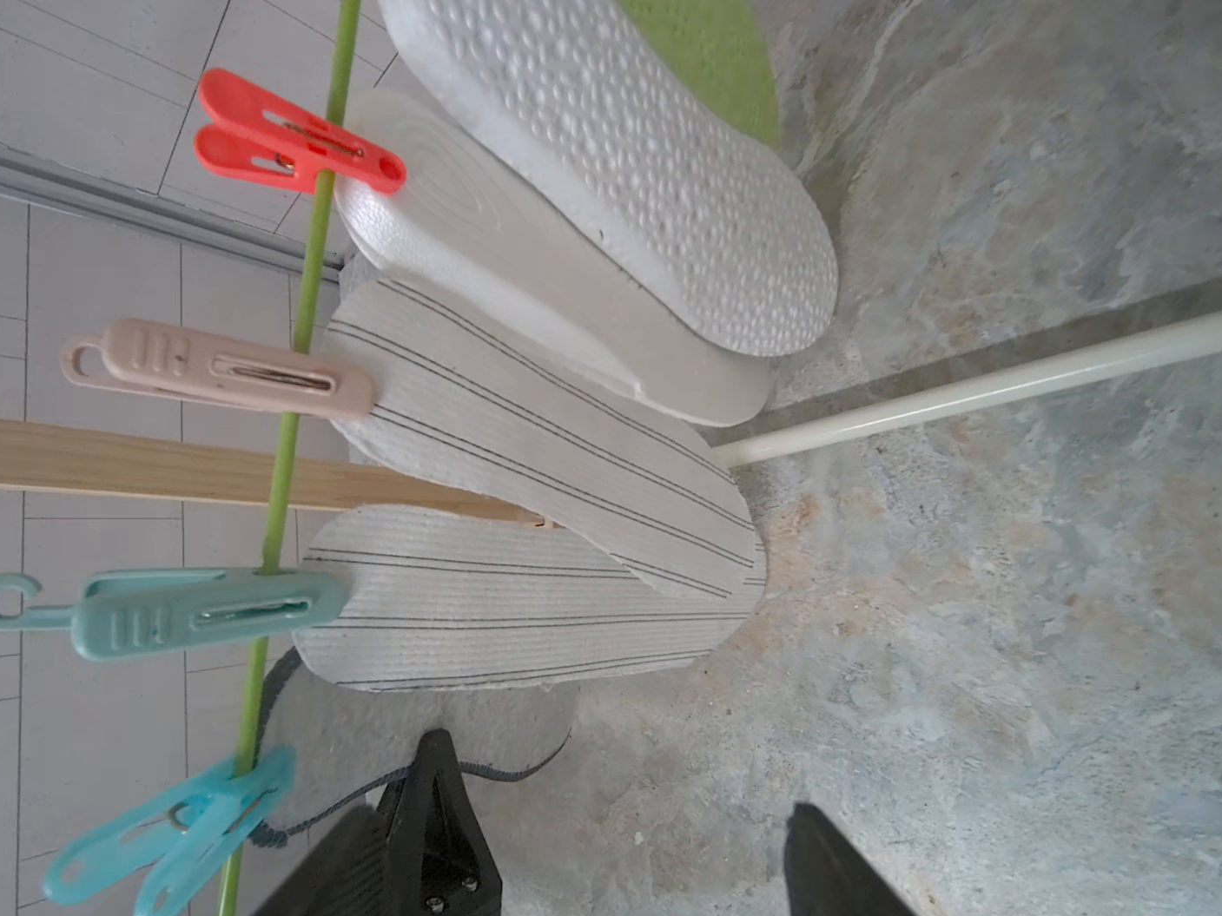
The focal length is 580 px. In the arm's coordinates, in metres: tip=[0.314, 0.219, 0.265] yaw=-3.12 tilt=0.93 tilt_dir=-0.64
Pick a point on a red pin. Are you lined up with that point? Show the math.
Red pin: pixel (290, 148)
Spot straight below the gripper: (979, 641)
Error right in the picture ≈ -0.069 m
Error up in the picture ≈ 0.128 m
Picture right, in the arm's axes = (cos(yaw), sin(yaw)) = (cos(-3.12), sin(-3.12)) = (-1.000, -0.022)
Picture up, in the arm's axes = (-sin(yaw), cos(yaw)) = (0.022, -1.000)
Move = error right × picture right + error up × picture up = -0.069 × (-1.000, -0.022) + 0.128 × (0.022, -1.000) = (0.072, -0.126) m
Goal = tip + move = (0.314, 0.219) + (0.072, -0.126) = (0.386, 0.093) m
Length of the move = √(0.072² + (-0.126)²) = 0.145 m
Lined up (within 0.02 m)? 0.145 ≥ 0.02, so no
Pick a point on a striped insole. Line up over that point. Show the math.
Striped insole: pixel (516, 613)
Spot straight below the gripper: (979, 641)
Error right in the picture ≈ -0.105 m
Error up in the picture ≈ 0.017 m
Picture right, in the arm's axes = (cos(yaw), sin(yaw)) = (cos(-3.12), sin(-3.12)) = (-1.000, -0.022)
Picture up, in the arm's axes = (-sin(yaw), cos(yaw)) = (0.022, -1.000)
Move = error right × picture right + error up × picture up = -0.105 × (-1.000, -0.022) + 0.017 × (0.022, -1.000) = (0.105, -0.015) m
Goal = tip + move = (0.314, 0.219) + (0.105, -0.015) = (0.419, 0.204) m
Length of the move = √(0.105² + (-0.015)²) = 0.106 m
Lined up to begin with (within 0.02 m)? 0.106 ≥ 0.02, so no
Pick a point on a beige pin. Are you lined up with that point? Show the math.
Beige pin: pixel (217, 374)
Spot straight below the gripper: (979, 641)
Error right in the picture ≈ -0.093 m
Error up in the picture ≈ 0.081 m
Picture right, in the arm's axes = (cos(yaw), sin(yaw)) = (cos(-3.12), sin(-3.12)) = (-1.000, -0.022)
Picture up, in the arm's axes = (-sin(yaw), cos(yaw)) = (0.022, -1.000)
Move = error right × picture right + error up × picture up = -0.093 × (-1.000, -0.022) + 0.081 × (0.022, -1.000) = (0.095, -0.079) m
Goal = tip + move = (0.314, 0.219) + (0.095, -0.079) = (0.409, 0.140) m
Length of the move = √(0.095² + (-0.079)²) = 0.124 m
Lined up (within 0.02 m)? 0.124 ≥ 0.02, so no
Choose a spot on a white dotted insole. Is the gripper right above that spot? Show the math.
White dotted insole: pixel (625, 153)
Spot straight below the gripper: (979, 641)
Error right in the picture ≈ -0.052 m
Error up in the picture ≈ 0.159 m
Picture right, in the arm's axes = (cos(yaw), sin(yaw)) = (cos(-3.12), sin(-3.12)) = (-1.000, -0.022)
Picture up, in the arm's axes = (-sin(yaw), cos(yaw)) = (0.022, -1.000)
Move = error right × picture right + error up × picture up = -0.052 × (-1.000, -0.022) + 0.159 × (0.022, -1.000) = (0.055, -0.158) m
Goal = tip + move = (0.314, 0.219) + (0.055, -0.158) = (0.369, 0.061) m
Length of the move = √(0.055² + (-0.158)²) = 0.167 m
Lined up (within 0.02 m)? 0.167 ≥ 0.02, so no
